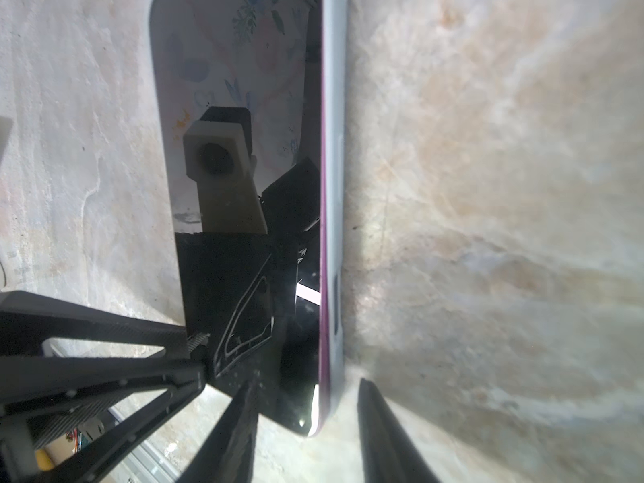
**Question:** Give me the depth of the spot at pixel x=233, y=321.
[A] 11 centimetres [B] 42 centimetres [C] 21 centimetres [D] 6 centimetres
**Answer:** A

**Question:** The spot at pixel x=419, y=430 — depth?
[A] 10 centimetres [B] 5 centimetres
**Answer:** A

**Question:** What's the length of the vector from the spot at pixel x=233, y=321 to the spot at pixel x=82, y=111?
[A] 14 centimetres [B] 44 centimetres [C] 75 centimetres [D] 25 centimetres
**Answer:** A

**Question:** Depth ordering question: the spot at pixel x=82, y=111 in front of the spot at pixel x=265, y=177 relative to the camera?
[A] No [B] Yes
**Answer:** A

**Question:** Between the spot at pixel x=550, y=65 and the spot at pixel x=265, y=177, how far is it?
[A] 8 centimetres [B] 3 centimetres [C] 13 centimetres [D] 4 centimetres
**Answer:** A

